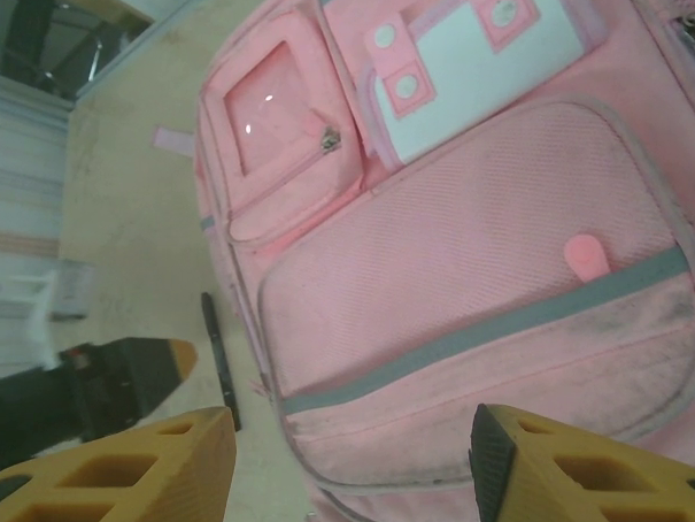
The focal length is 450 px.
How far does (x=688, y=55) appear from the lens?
0.166 meters

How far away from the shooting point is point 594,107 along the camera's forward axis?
18.2 cm

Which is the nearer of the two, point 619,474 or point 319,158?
point 619,474

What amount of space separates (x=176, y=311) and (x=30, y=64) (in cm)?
249.0

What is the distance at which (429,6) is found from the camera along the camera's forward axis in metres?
0.234

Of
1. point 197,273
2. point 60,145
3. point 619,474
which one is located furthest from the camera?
point 60,145

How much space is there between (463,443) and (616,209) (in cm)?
12.3

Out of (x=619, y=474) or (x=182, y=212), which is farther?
(x=182, y=212)

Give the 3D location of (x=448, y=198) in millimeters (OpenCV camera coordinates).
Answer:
(50, -31, 222)

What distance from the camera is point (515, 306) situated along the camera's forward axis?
203mm

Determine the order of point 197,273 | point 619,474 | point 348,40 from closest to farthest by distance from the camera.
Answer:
point 619,474, point 348,40, point 197,273

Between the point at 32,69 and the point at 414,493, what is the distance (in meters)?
2.822

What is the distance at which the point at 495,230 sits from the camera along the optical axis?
0.212 m

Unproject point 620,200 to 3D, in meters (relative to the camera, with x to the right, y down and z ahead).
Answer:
(0.109, -0.024, 0.176)

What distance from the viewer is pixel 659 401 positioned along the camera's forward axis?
162 mm

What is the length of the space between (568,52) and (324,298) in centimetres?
17.1

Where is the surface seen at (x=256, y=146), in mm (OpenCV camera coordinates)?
(-63, -80, 316)

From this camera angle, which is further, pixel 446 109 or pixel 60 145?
pixel 60 145

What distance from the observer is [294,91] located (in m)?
0.297

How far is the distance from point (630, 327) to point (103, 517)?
7.01 inches

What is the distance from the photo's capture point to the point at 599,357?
176 mm

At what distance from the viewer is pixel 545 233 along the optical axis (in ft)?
0.642
